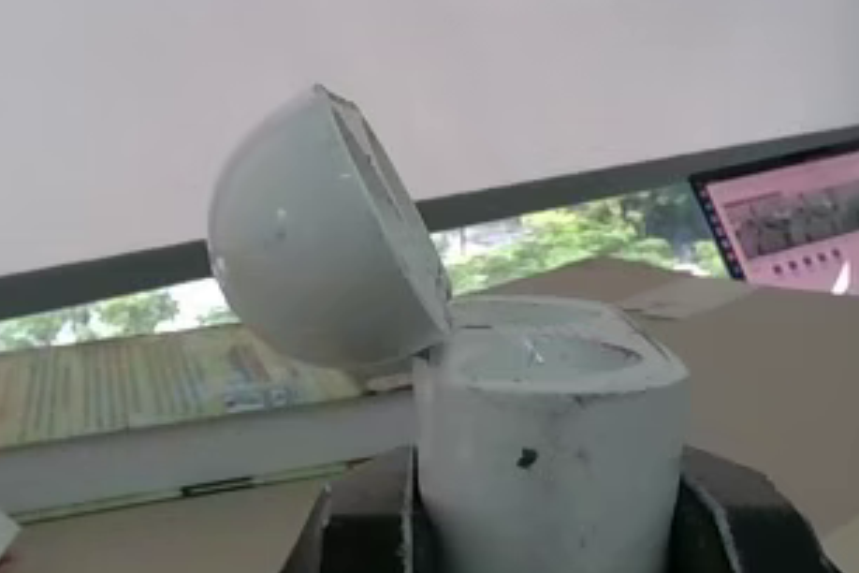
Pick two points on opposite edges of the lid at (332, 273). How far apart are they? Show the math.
Physical size ~ 1.9 cm
Edge pixels: (255, 131), (382, 366)
Size in the image = sqrt((382 - 255)**2 + (366 - 131)**2) = 267 px
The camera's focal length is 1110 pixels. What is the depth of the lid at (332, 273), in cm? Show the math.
Depth = focal length * physical size / size in the image = 1110 * 1.9 / 267 = 7.9 cm
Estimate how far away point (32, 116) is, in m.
0.720
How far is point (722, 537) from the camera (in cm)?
7.6
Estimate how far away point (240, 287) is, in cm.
7.7
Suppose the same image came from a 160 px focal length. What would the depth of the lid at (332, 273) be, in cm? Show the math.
Depth = focal length * physical size / size in the image = 160 * 1.9 / 267 = 1.1 cm
